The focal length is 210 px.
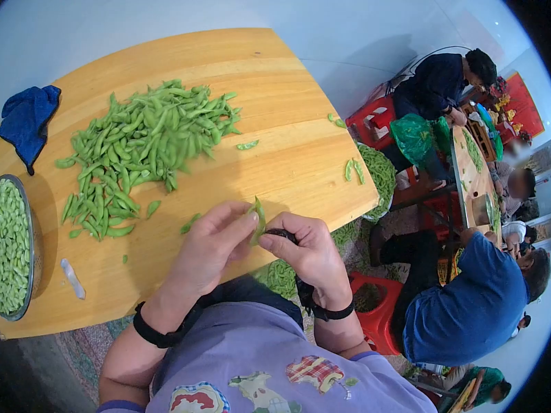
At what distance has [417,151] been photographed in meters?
0.949

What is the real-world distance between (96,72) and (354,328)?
2.367ft

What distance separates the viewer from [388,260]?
133.9cm

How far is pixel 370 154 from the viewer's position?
1.051m

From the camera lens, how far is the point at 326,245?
21.6 cm

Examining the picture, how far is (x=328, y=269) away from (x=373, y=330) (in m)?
0.780

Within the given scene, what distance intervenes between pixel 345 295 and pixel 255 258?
0.479ft

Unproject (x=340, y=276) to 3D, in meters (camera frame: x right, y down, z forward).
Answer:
(0.075, 0.078, 0.222)

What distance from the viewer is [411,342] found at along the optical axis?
550 mm

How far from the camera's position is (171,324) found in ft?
0.622

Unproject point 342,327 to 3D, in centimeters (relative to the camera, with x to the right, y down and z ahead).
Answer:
(10.5, 17.9, 27.0)

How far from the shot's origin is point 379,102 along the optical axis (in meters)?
1.229

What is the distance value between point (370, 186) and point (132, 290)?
0.484 meters

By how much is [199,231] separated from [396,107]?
1.450m

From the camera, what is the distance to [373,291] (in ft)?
3.913

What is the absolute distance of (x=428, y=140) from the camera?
3.092 feet

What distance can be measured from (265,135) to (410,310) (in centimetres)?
77.4

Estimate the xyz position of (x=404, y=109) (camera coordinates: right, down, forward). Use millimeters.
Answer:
(867, -625, 1101)
